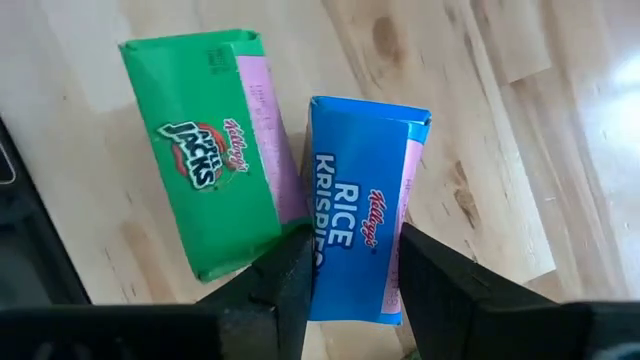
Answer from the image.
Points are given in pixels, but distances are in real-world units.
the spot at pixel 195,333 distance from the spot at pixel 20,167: 0.245 meters
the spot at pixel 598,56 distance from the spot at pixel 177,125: 0.291 meters
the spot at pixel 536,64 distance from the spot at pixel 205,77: 0.239 meters
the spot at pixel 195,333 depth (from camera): 0.035 meters
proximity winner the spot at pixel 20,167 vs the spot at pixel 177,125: the spot at pixel 177,125
